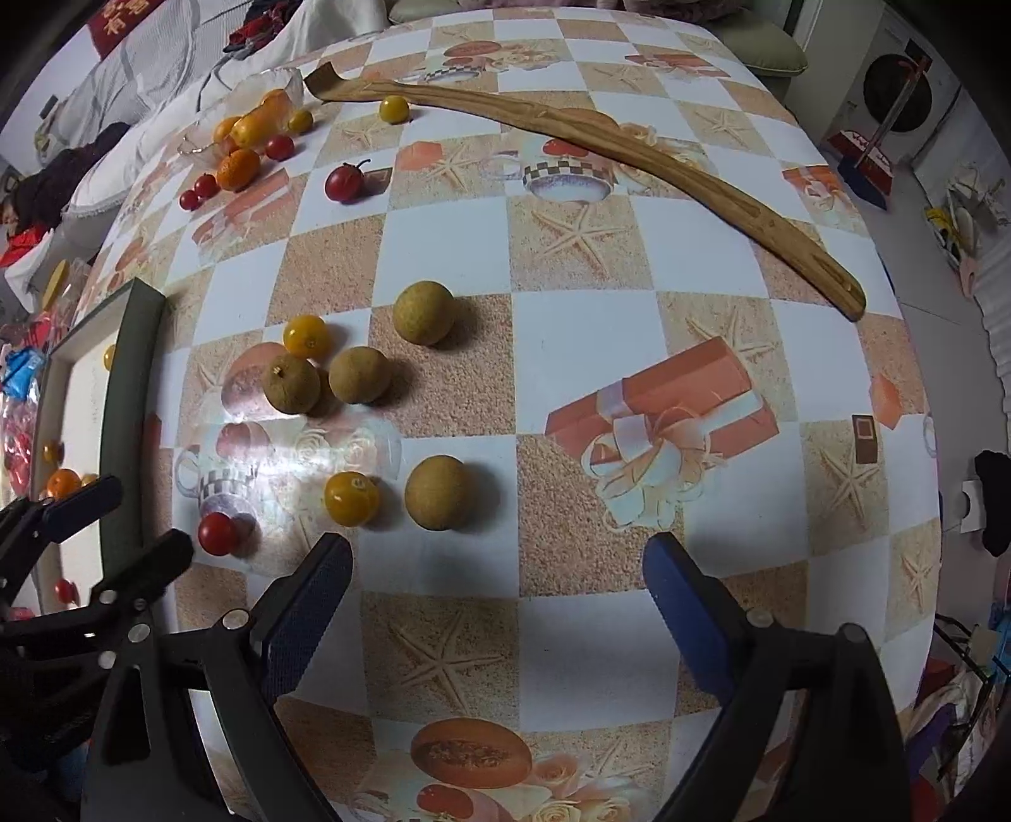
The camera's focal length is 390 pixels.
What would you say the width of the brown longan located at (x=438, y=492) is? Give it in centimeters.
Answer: Around 2.4cm.
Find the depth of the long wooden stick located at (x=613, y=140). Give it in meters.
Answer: Around 0.170m.
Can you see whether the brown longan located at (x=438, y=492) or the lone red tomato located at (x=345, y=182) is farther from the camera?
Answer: The lone red tomato.
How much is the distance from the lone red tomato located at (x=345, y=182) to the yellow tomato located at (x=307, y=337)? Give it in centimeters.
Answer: Around 10.2cm.
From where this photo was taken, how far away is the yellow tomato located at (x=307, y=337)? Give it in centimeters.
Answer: Around 15.6cm.
